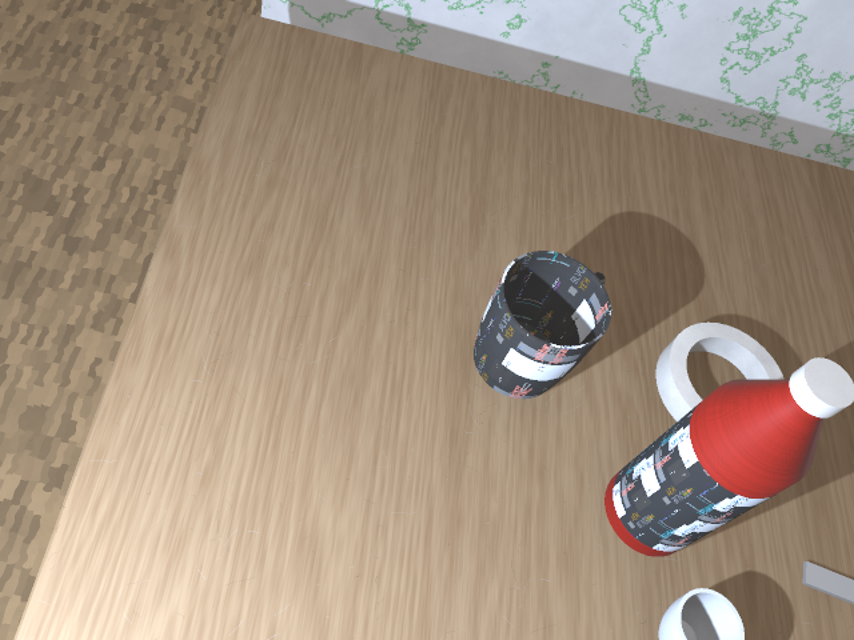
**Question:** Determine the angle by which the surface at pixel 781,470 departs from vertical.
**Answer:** approximately 27 deg

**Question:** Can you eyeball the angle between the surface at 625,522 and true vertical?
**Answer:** approximately 0 deg

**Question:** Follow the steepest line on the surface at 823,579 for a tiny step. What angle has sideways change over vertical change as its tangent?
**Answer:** approximately 90 deg

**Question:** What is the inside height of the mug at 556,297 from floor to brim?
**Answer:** approximately 86 mm

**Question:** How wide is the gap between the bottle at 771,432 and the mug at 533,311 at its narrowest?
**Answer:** approximately 76 mm

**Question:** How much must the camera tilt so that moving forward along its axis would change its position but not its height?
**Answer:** approximately 55 deg

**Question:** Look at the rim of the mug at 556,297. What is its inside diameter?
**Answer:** approximately 79 mm

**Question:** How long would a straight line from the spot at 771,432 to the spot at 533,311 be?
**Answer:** approximately 237 mm

